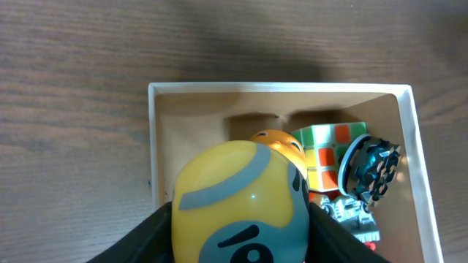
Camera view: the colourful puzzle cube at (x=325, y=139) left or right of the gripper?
right
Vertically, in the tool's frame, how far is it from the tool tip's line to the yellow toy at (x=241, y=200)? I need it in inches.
up by 0.8 in
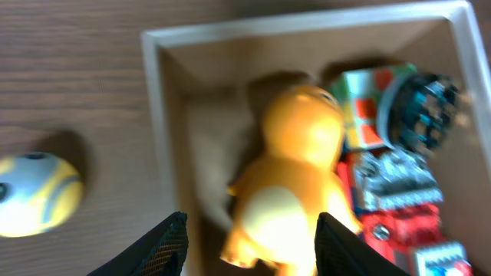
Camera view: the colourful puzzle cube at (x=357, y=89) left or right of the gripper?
right
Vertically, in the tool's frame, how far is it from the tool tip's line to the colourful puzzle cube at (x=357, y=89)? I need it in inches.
up by 0.9 in
